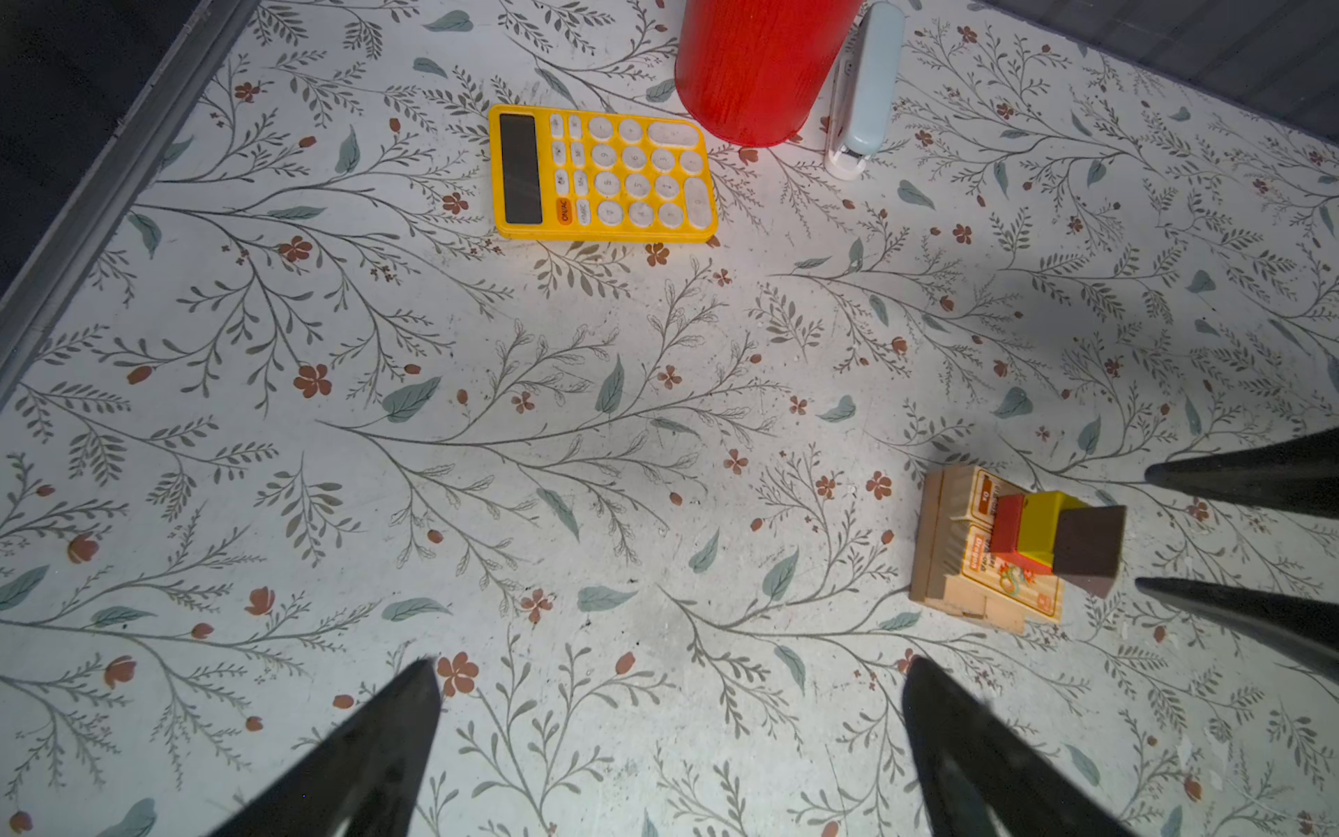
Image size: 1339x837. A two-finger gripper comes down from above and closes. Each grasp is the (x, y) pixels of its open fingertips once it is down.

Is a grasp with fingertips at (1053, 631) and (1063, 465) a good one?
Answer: Yes

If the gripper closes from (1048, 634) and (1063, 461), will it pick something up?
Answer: Yes

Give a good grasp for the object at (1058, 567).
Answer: [[1043, 471], [1071, 621]]

